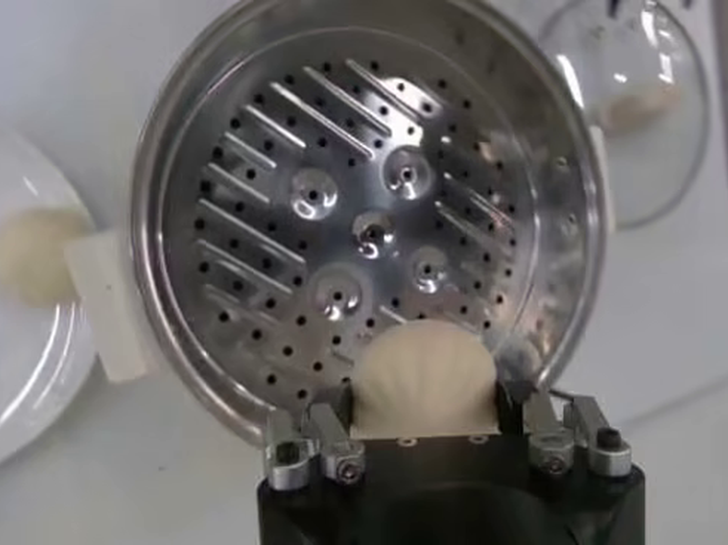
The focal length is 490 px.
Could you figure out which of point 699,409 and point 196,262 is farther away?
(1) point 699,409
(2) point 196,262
1
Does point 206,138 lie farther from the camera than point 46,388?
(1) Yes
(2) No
2
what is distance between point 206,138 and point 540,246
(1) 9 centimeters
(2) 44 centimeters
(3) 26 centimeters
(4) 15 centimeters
3
